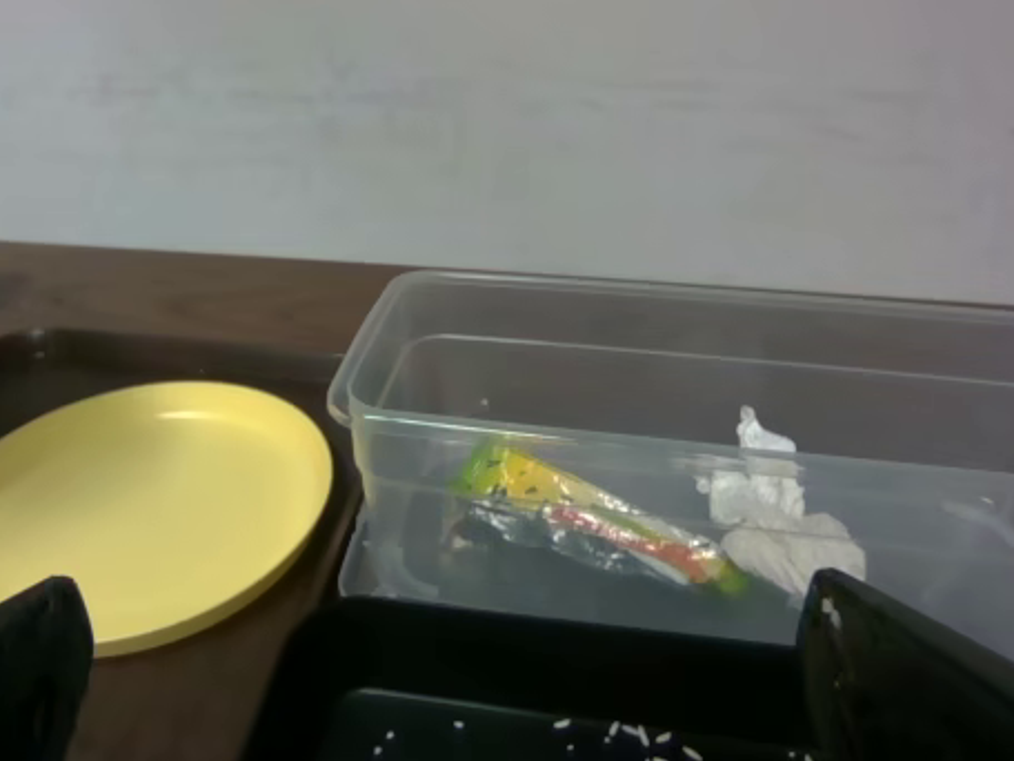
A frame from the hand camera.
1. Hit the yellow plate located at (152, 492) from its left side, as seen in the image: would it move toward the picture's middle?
Yes.
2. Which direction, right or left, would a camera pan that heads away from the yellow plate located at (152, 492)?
Right.
